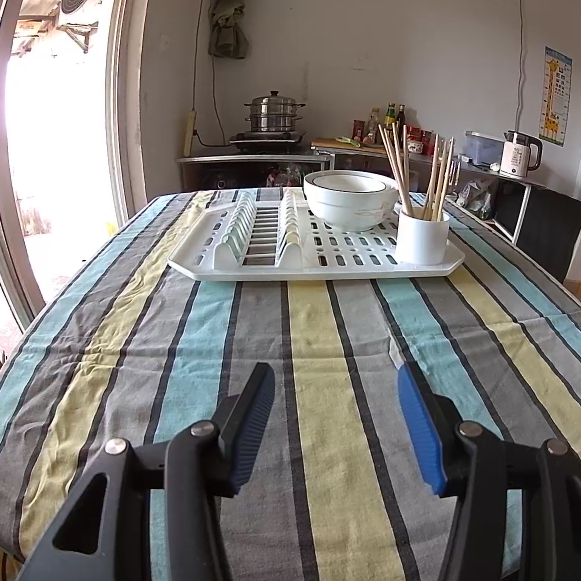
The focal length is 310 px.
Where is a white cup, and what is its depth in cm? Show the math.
Pixel: (420, 240)
Edges: (397, 235), (447, 241)
Size in pixels = √((447 - 397)² + (241 - 235)²) = 50 px
True size ≈ 6.5 cm
Distance = focal length · true size / size in pixels = 310 · 6.5 / 50 = 40.3 cm
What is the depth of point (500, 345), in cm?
27.5
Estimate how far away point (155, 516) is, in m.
0.119
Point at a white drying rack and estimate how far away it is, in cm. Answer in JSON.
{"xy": [248, 238], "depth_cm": 43.1}
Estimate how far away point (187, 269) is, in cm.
32.2
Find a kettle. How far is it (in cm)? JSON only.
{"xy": [515, 163], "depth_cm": 121.8}
